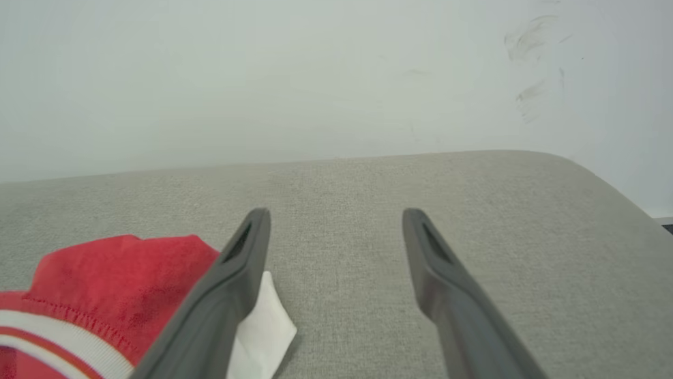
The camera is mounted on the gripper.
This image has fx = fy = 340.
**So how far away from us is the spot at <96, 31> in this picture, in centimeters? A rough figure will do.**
53

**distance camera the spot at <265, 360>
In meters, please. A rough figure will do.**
0.20

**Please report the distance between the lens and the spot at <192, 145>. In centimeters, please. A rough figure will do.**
63

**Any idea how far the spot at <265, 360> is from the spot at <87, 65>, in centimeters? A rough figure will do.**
61

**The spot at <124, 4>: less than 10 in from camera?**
Nope

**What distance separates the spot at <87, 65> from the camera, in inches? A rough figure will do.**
22

